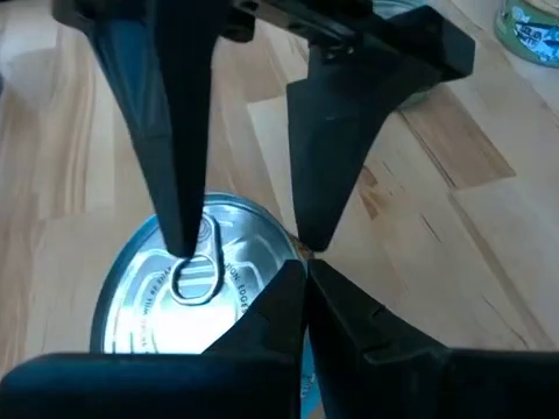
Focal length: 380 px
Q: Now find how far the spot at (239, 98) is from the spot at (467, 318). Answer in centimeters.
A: The distance is about 19 cm.
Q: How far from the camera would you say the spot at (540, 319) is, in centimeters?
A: Roughly 17 cm from the viewpoint.
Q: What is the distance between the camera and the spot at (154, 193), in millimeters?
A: Its depth is about 106 mm.
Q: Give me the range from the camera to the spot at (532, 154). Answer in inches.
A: It's about 9 in away.
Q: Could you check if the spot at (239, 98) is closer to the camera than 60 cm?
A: yes
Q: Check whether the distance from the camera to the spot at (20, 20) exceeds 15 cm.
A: yes
